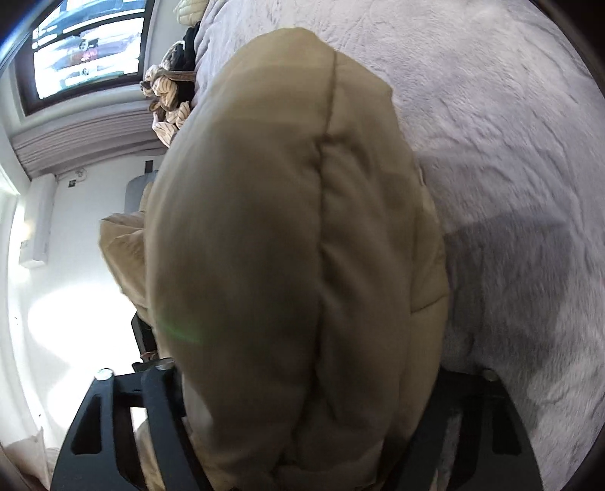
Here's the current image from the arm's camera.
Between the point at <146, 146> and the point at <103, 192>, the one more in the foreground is the point at <103, 192>.
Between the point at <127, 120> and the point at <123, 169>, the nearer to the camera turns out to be the point at <127, 120>.
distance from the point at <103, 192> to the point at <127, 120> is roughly 2.3 feet
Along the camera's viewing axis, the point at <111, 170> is 5.2 feet out.
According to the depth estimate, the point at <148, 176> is 5.2 feet from the camera.
